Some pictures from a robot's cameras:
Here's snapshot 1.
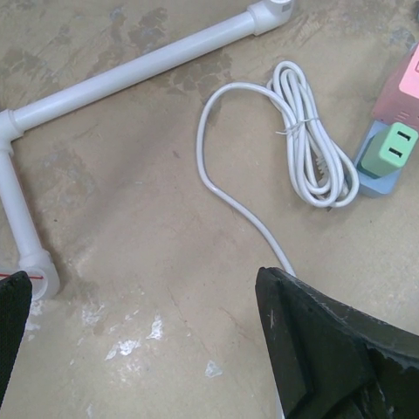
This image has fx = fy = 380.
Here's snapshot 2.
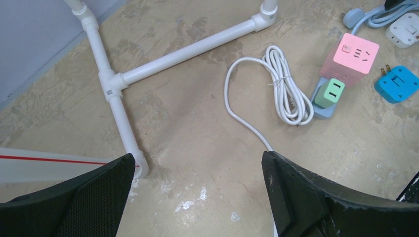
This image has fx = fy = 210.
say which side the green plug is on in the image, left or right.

right

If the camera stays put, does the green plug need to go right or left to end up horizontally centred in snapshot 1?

left

